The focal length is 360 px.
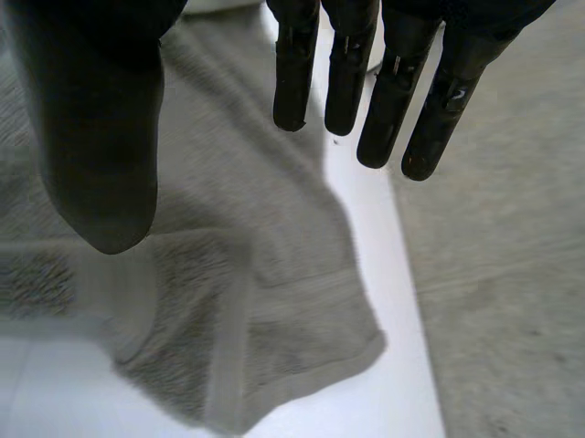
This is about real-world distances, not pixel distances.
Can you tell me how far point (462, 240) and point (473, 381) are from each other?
0.220 meters

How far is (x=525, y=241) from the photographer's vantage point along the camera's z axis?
54.5 cm

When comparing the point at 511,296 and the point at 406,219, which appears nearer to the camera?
the point at 511,296

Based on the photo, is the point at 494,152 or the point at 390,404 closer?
the point at 390,404

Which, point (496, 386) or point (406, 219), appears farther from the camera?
point (406, 219)

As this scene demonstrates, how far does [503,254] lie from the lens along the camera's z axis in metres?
0.557

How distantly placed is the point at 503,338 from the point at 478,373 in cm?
6.2

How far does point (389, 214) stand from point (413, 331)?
0.700 feet

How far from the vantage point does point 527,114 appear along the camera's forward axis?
2.025ft

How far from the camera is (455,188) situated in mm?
651

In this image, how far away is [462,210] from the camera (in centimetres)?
62.7

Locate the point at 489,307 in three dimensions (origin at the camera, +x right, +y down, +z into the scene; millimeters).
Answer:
(303, 138, 541)

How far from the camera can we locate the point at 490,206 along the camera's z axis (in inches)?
23.56

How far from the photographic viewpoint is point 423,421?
0.481 metres

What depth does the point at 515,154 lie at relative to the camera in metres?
0.606

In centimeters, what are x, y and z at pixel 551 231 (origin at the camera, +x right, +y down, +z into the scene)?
(38.9, 2.3, 52.8)

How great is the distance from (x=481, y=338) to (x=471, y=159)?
0.315 meters

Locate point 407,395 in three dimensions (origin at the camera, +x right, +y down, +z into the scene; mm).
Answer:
(155, 237, 470)

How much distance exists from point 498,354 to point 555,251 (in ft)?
0.558

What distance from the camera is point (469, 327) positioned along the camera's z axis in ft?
1.797

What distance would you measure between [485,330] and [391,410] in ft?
0.686
